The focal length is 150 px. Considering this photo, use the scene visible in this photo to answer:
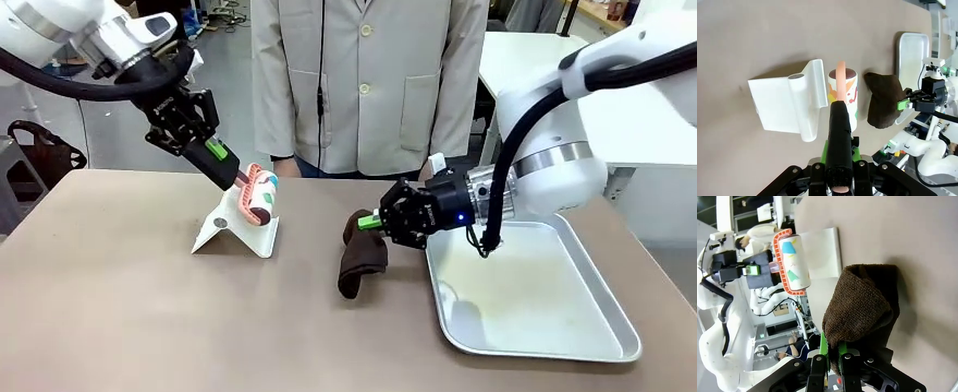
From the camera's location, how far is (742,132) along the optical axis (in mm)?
249

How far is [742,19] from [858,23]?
0.849 feet

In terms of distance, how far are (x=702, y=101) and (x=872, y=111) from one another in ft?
1.323

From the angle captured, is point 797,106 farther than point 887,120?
No

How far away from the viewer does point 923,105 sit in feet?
1.104

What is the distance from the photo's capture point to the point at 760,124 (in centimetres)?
26.7

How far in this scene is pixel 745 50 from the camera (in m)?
0.208

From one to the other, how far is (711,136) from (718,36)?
180 mm

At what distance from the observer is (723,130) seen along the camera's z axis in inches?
8.79

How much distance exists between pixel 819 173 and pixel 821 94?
215 millimetres

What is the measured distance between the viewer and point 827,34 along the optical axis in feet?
0.941

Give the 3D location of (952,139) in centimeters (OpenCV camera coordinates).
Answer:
(258.3, 81.2, 220.3)

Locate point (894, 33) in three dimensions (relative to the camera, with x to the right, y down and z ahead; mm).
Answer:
(216, -216, 414)

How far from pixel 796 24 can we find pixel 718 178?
368 millimetres

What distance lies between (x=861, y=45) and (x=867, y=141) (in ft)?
1.100

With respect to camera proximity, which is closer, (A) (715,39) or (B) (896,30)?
(A) (715,39)

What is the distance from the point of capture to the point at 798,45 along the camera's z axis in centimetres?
26.1

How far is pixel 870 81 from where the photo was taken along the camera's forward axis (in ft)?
1.248

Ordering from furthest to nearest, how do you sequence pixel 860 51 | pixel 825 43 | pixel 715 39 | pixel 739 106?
pixel 860 51
pixel 825 43
pixel 739 106
pixel 715 39

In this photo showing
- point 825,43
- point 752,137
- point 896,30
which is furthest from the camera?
point 896,30

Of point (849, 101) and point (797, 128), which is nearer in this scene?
point (849, 101)

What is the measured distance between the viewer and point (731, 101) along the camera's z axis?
0.221m

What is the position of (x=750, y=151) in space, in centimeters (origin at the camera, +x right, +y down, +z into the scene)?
(-16.2, 10.8, 26.8)
